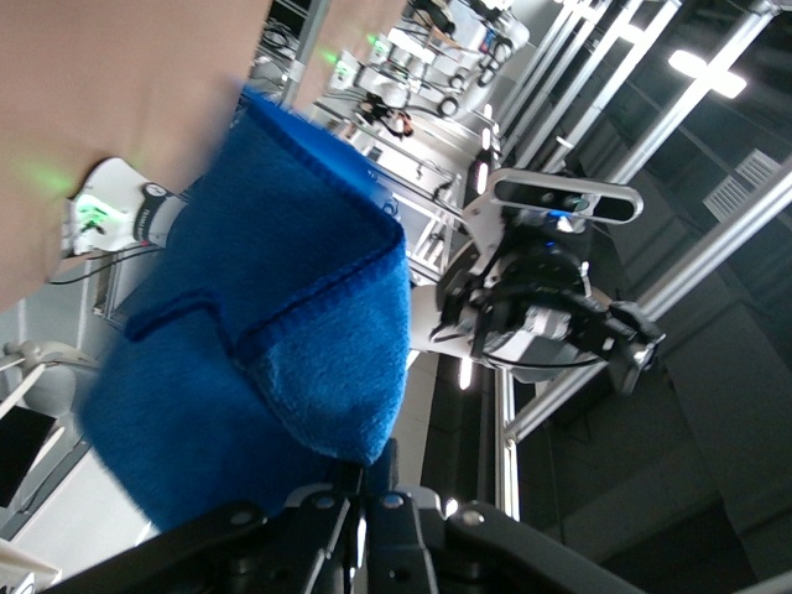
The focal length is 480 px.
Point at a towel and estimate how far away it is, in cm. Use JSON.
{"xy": [254, 371], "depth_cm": 12.0}
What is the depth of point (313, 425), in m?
0.126
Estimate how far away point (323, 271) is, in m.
0.128
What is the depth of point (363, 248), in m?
0.128
